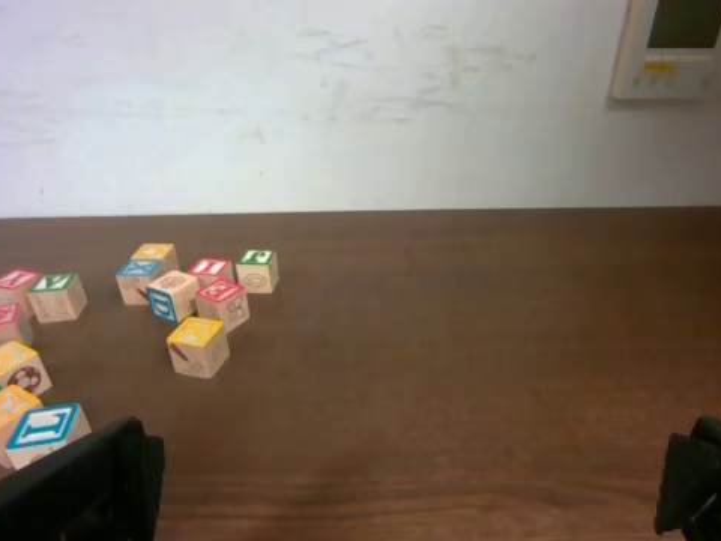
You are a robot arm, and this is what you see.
Q1. At which pixel can you see the table, and how far away, in cm?
A1. (407, 331), 40.9 cm

